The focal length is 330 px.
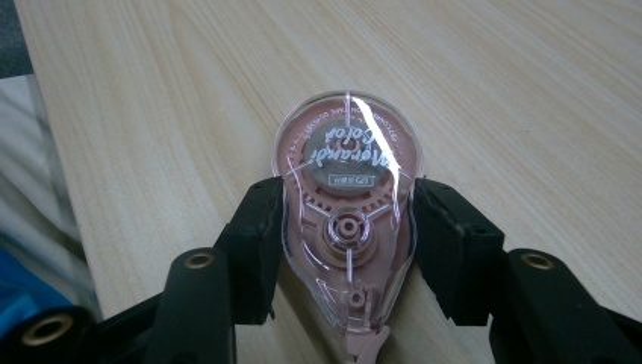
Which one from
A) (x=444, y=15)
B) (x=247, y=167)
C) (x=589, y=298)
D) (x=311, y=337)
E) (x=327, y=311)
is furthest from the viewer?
(x=444, y=15)

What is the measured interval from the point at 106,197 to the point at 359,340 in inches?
4.05

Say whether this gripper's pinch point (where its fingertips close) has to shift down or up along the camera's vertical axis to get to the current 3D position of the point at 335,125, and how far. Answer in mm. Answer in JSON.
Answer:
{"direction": "up", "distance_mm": 23}

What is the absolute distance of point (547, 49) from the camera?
157 millimetres

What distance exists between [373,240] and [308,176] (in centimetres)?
2.5

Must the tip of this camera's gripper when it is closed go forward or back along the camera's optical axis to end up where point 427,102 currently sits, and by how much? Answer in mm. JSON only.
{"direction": "forward", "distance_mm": 28}

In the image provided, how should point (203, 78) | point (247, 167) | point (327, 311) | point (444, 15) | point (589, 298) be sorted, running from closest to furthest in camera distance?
point (589, 298) < point (327, 311) < point (247, 167) < point (203, 78) < point (444, 15)

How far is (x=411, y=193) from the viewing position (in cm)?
9.2

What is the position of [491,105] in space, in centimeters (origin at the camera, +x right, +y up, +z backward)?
(7.3, 3.3, -14.1)

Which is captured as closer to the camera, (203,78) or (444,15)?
(203,78)

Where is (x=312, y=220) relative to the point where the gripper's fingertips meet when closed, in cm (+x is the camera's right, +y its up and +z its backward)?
(-1.1, -0.4, 2.5)

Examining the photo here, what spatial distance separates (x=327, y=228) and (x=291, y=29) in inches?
4.59

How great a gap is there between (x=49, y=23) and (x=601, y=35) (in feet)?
0.896

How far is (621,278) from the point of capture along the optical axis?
109 millimetres

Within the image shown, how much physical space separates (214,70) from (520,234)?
14.1 centimetres

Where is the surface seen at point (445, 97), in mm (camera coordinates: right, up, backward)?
(54, 36, -142)

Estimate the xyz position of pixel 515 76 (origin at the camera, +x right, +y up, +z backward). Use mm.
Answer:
(89, 48, -149)

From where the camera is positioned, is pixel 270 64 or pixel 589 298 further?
pixel 270 64

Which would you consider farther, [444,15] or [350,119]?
[444,15]

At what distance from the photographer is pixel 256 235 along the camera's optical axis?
0.067 meters

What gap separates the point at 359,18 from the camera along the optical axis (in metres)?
0.165

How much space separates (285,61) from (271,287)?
0.109 meters

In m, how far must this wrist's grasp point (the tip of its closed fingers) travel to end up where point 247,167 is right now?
0.041

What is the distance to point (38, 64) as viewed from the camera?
0.491ft

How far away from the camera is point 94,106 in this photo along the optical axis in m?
0.139

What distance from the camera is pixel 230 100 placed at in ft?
0.463

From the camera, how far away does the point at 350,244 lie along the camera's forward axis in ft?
0.272
